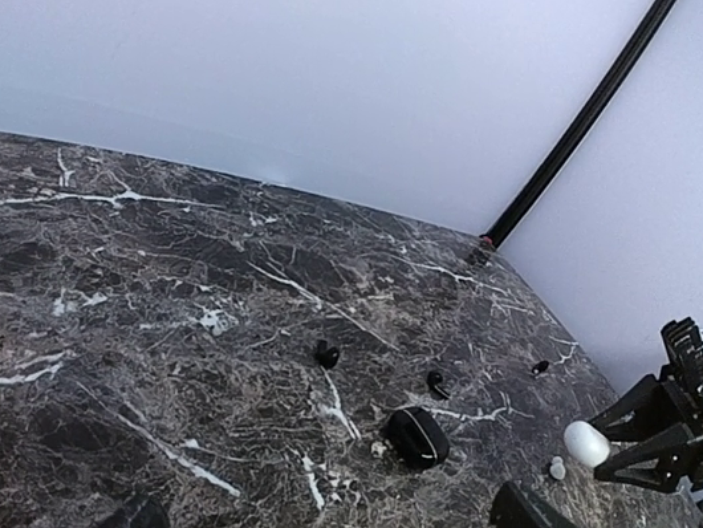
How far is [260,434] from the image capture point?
277 mm

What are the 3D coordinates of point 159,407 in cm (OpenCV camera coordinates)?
(-11.6, 8.7, 25.0)

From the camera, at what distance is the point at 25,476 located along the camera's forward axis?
168 mm

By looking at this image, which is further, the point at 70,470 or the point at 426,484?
the point at 426,484

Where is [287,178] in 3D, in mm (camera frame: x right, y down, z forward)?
(-89, -120, 627)

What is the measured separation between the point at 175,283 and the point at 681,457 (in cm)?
42.1

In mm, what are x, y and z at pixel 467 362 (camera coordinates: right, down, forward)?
(132, 111, 497)

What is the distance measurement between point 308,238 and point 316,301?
112 mm

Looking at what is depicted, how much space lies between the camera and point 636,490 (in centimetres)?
48.2

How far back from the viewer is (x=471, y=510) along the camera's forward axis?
1.045ft

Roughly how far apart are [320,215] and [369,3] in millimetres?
280

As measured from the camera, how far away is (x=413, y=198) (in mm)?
788

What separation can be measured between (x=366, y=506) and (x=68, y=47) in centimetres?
49.3

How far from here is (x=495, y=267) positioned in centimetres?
83.4

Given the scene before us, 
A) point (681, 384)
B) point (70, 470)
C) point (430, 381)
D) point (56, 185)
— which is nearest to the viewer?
point (70, 470)

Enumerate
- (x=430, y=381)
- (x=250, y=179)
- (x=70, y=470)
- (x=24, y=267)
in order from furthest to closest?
(x=250, y=179), (x=430, y=381), (x=24, y=267), (x=70, y=470)

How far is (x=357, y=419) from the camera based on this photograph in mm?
336

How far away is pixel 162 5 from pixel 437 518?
52.8 cm

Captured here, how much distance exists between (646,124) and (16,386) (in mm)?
1043

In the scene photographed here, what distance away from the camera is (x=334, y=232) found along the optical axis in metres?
0.568

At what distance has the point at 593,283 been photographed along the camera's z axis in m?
0.840

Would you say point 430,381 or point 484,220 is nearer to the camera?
point 430,381

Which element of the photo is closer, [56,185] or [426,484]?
[426,484]
